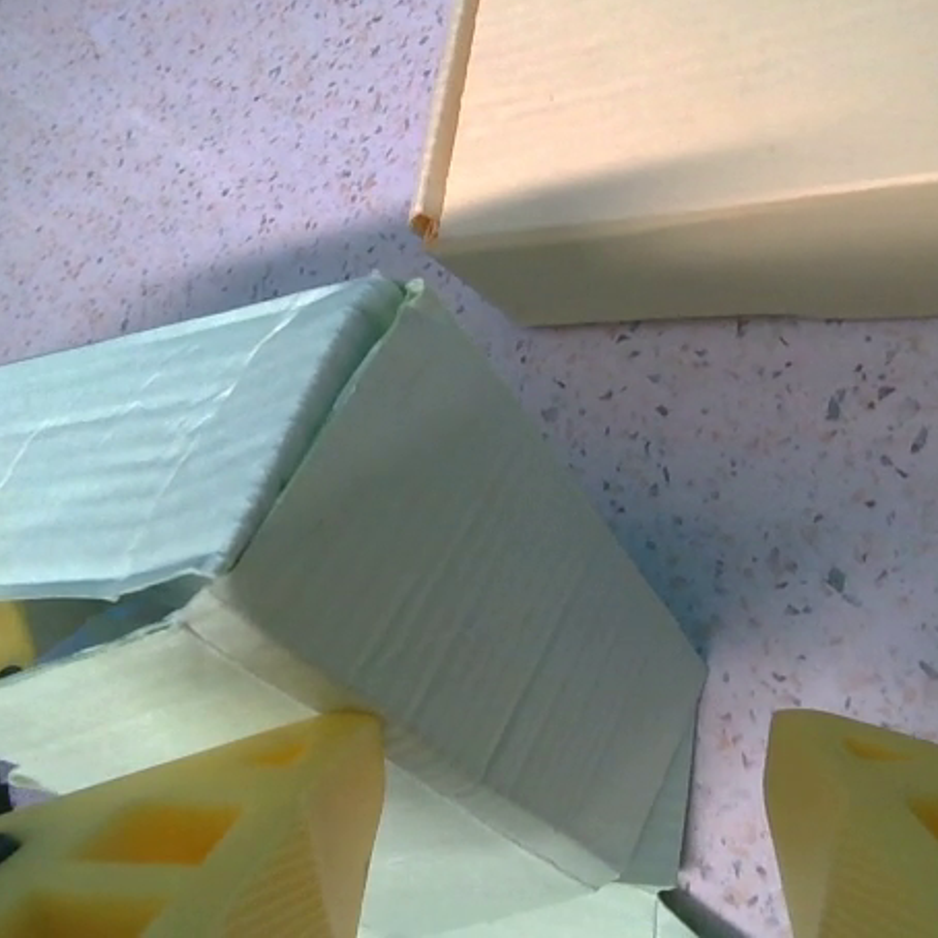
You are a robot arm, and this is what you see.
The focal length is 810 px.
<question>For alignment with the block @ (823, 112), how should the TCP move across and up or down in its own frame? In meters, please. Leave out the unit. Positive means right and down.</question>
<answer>(0.038, -0.064)</answer>
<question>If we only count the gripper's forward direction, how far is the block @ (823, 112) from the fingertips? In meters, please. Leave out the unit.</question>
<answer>0.060</answer>
